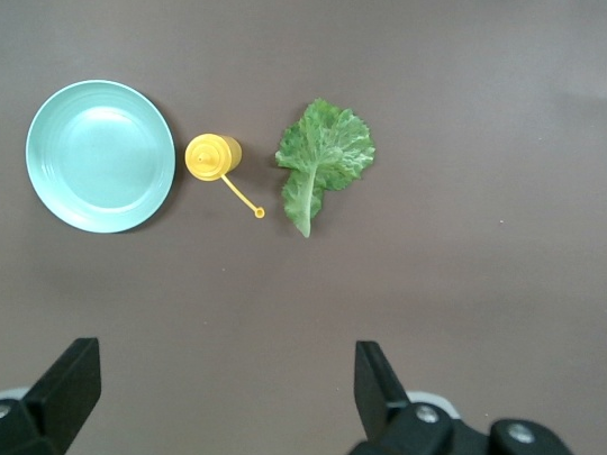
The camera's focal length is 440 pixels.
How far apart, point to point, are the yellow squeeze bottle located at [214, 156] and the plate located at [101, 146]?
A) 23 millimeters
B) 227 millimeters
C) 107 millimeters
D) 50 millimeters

B)

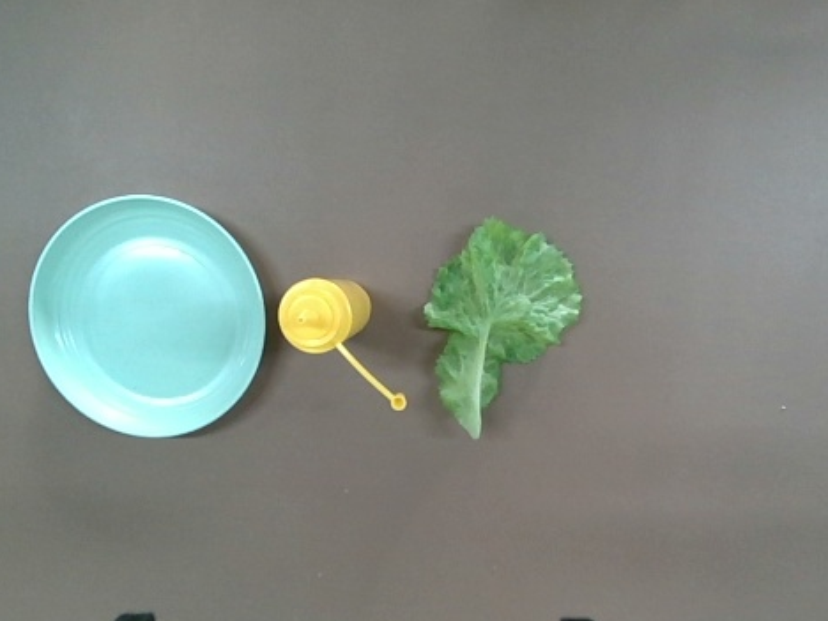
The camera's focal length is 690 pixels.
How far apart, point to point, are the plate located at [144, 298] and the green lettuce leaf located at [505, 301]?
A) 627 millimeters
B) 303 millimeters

B)

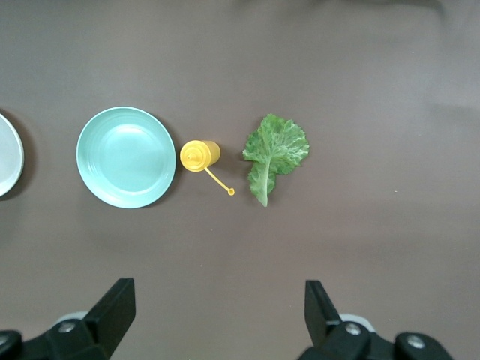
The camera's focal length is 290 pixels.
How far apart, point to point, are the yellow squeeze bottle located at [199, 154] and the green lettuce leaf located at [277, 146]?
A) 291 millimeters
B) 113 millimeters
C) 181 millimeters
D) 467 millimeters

C)

